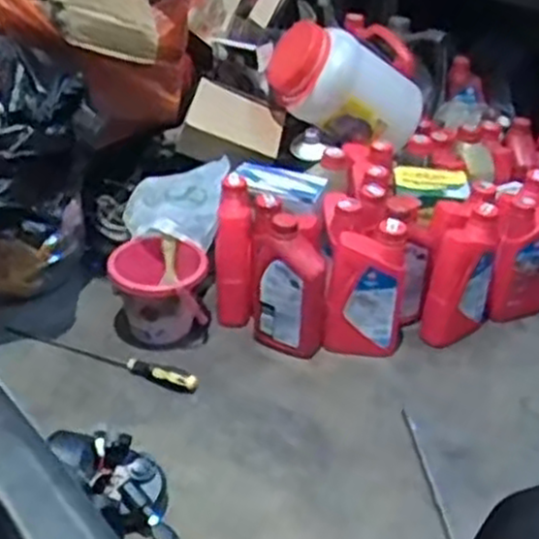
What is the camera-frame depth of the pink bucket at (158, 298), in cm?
120.8
